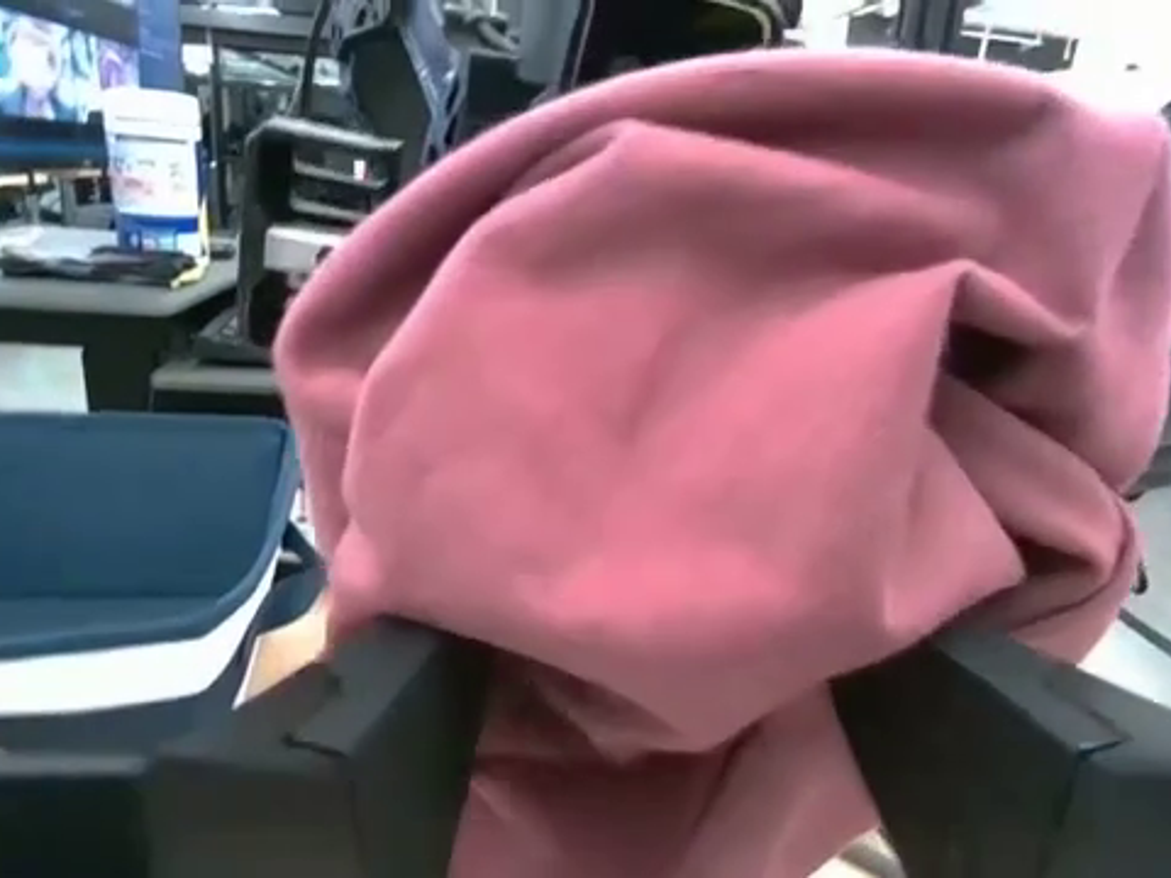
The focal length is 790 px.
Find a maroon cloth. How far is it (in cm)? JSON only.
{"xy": [640, 659], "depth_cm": 7.4}
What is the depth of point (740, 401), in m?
0.075
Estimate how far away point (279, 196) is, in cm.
18.6
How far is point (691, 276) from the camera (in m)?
0.077
